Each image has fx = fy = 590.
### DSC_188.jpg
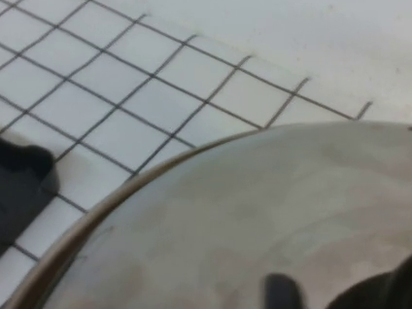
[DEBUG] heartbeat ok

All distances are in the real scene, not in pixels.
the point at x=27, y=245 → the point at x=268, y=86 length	19.6 centimeters
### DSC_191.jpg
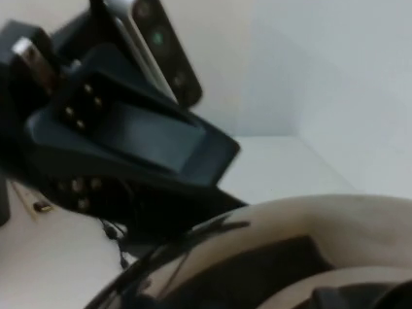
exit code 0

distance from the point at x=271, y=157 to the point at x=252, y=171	9.0 centimeters
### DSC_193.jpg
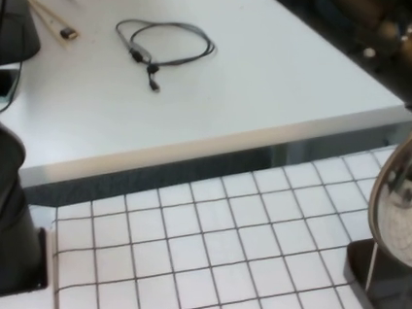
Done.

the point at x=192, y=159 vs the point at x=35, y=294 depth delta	18.7 centimeters
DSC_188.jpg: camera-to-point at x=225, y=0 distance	41.4 centimeters
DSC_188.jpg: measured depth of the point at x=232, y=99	41.3 centimeters
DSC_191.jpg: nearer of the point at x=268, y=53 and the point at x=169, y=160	the point at x=169, y=160
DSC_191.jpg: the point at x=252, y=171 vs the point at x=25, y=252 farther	the point at x=252, y=171
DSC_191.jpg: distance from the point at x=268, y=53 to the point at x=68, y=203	105.0 centimeters
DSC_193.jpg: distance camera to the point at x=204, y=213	67.0 centimeters
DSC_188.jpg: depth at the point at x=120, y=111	40.4 centimeters
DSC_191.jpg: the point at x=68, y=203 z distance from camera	24.6 centimeters
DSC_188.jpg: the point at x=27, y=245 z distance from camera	33.1 centimeters
